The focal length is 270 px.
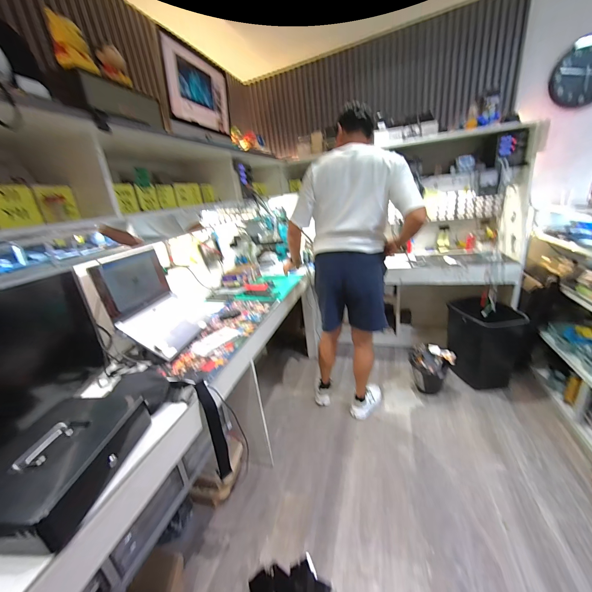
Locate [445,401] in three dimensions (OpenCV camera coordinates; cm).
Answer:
(90.2, 63.7, 161.8)

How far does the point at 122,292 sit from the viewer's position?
0.978 m

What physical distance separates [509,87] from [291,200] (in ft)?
4.975

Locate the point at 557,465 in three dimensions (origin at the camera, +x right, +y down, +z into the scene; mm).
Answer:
(1181, 766, 1216)

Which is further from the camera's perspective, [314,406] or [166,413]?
[314,406]

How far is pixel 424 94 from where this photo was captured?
5.930 ft

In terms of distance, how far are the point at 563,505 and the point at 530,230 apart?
163.7cm

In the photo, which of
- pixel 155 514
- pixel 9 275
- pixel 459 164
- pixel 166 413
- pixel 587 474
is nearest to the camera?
pixel 166 413

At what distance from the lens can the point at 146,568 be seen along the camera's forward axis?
88.1 centimetres

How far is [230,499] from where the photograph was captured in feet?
4.025

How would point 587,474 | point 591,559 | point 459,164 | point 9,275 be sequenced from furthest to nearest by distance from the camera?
1. point 9,275
2. point 459,164
3. point 587,474
4. point 591,559

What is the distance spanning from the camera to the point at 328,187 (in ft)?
3.882

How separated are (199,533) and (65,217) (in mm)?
1321

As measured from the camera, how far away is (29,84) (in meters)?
0.544

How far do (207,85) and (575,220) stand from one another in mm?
2376

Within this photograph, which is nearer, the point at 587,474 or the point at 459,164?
the point at 587,474

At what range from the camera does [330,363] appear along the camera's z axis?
1.619 m

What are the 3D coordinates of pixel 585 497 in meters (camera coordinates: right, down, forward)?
(1.174, 0.816, 1.089)

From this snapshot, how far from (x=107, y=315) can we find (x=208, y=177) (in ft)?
2.934

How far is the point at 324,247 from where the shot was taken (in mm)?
1278

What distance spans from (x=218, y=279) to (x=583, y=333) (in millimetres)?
2136

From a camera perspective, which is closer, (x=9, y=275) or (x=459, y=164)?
(x=459, y=164)

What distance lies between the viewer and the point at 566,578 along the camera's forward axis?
886mm
